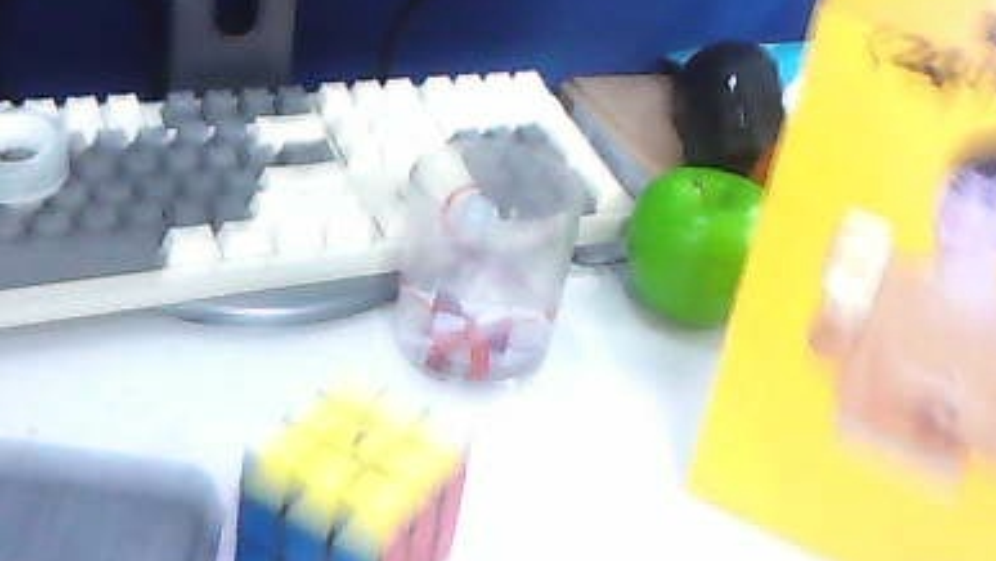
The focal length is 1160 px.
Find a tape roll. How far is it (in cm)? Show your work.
Position in the image: (16, 150)
Edges: (11, 109), (11, 209)
Apparent span = 209 − 109 = 100 px
Physical span ≈ 4.7 cm
Distance = focal length × physical span / apparent span = 1160 × 4.7 / 100 = 54.5 cm
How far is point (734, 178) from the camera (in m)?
0.604
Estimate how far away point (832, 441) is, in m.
0.451
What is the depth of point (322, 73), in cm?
70.1
